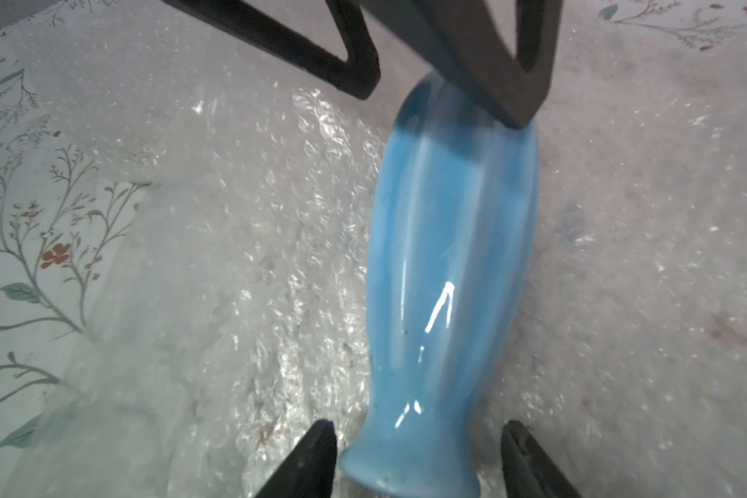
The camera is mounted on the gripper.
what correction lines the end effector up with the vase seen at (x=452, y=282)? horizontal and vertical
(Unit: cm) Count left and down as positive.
(-1, -5)
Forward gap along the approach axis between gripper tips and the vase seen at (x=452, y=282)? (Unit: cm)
1
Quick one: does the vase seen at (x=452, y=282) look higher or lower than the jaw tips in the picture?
higher
